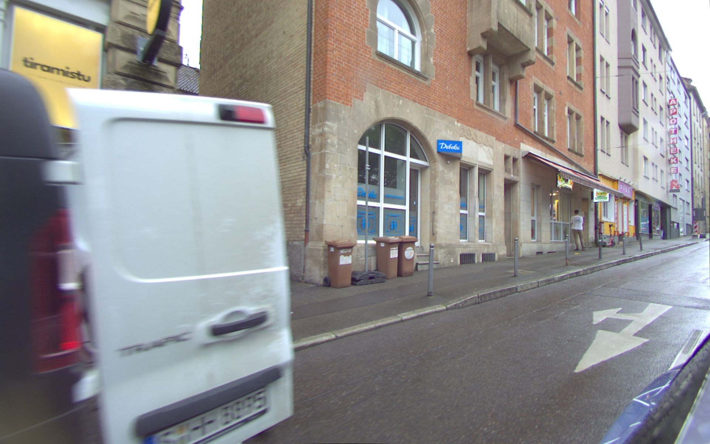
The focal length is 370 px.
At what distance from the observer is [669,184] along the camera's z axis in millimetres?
33021

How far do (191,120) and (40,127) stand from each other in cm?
48

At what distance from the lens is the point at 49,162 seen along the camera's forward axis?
44.3 inches

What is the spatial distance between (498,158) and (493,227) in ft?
7.55

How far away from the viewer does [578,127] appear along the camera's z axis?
59.5 ft

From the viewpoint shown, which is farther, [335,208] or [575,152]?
[575,152]

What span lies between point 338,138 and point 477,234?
20.0ft

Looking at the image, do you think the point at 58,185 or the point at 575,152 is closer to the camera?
the point at 58,185

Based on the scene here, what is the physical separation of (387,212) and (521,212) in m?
7.06

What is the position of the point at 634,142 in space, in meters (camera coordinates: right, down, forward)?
(19.88, -5.04, 25.67)

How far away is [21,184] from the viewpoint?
110 cm

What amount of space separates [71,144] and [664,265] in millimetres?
16940

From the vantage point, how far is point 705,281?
9466mm

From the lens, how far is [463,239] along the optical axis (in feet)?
38.0

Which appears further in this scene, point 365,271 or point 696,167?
point 696,167

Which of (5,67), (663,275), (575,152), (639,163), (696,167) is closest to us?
(5,67)

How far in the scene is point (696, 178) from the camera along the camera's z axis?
1858 inches

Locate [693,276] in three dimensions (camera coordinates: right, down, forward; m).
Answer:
(9.67, 1.60, 10.34)

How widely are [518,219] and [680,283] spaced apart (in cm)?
528

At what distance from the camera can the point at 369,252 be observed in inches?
330

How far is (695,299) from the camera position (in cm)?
716

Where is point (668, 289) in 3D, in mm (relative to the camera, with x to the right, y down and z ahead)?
(6957, 1507, 8026)

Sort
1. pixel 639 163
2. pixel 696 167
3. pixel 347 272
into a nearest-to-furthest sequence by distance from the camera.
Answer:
pixel 347 272
pixel 639 163
pixel 696 167
